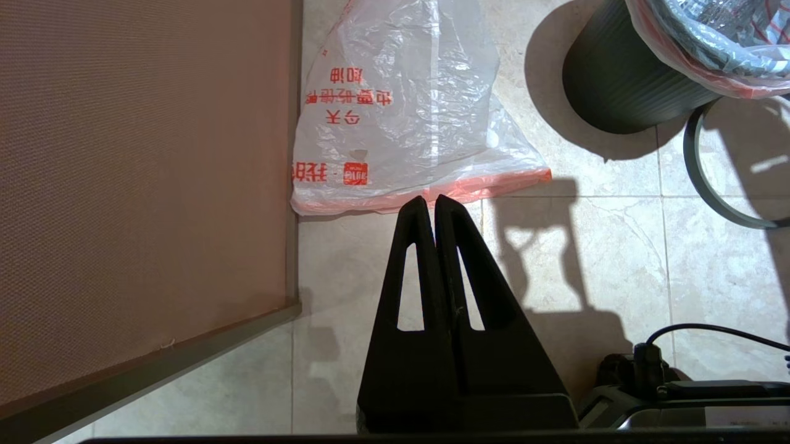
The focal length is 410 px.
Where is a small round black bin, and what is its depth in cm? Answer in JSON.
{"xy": [623, 81], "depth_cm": 53.7}
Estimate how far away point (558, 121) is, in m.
0.689
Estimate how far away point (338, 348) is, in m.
0.640
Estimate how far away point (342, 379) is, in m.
0.635
